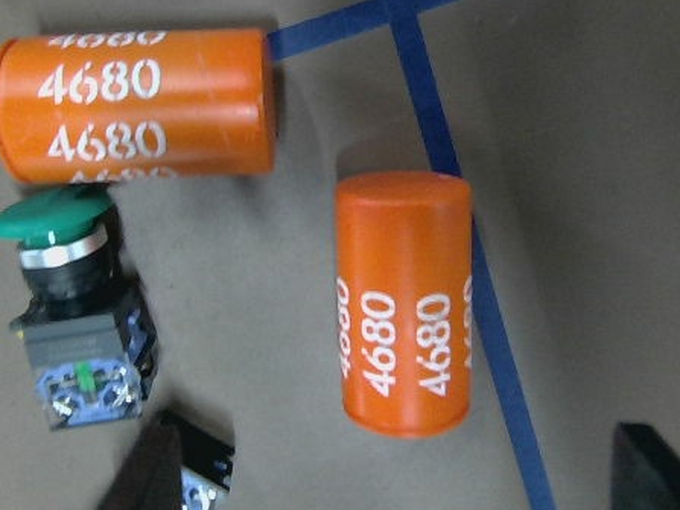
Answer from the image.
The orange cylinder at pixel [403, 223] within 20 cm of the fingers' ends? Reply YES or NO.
YES.

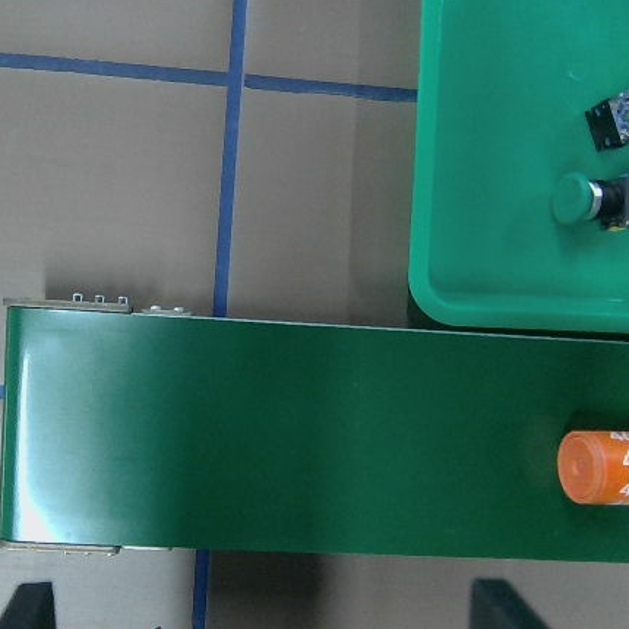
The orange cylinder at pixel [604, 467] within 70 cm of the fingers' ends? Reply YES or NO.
YES.

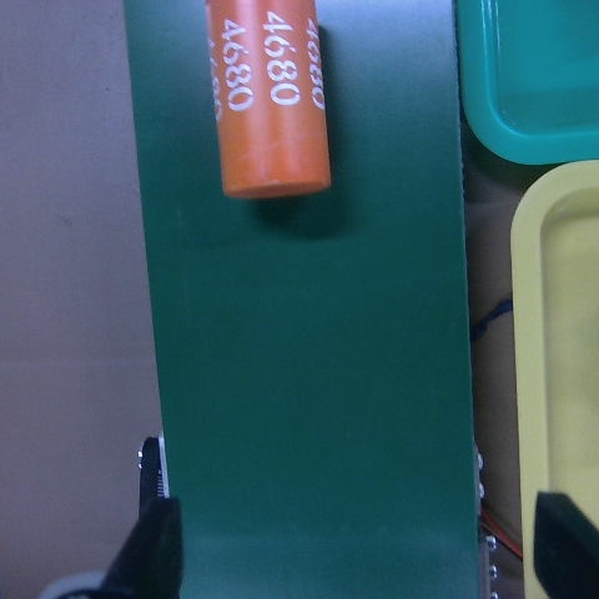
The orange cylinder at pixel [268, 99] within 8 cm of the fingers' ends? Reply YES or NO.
NO.

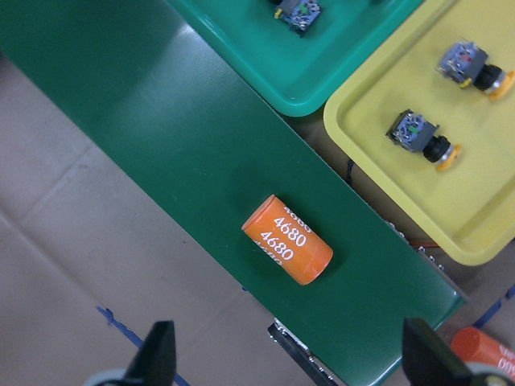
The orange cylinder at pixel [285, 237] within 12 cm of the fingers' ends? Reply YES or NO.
NO.

